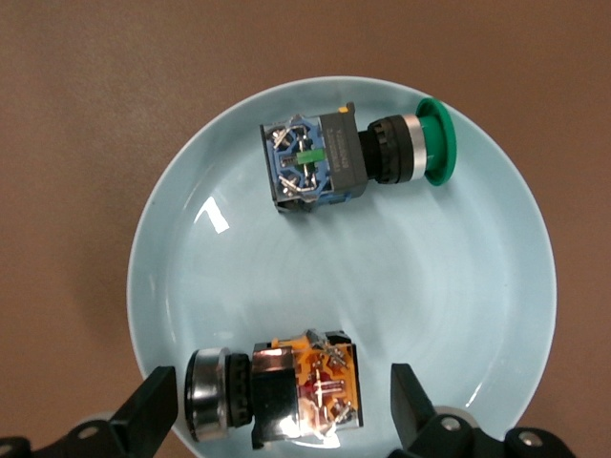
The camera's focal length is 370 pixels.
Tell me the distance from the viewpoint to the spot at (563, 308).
18.0 centimeters.
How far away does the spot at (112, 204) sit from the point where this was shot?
17.1 centimeters.
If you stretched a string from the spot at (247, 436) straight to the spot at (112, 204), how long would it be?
12.1 centimeters.
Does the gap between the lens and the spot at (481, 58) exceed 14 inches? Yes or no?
No.
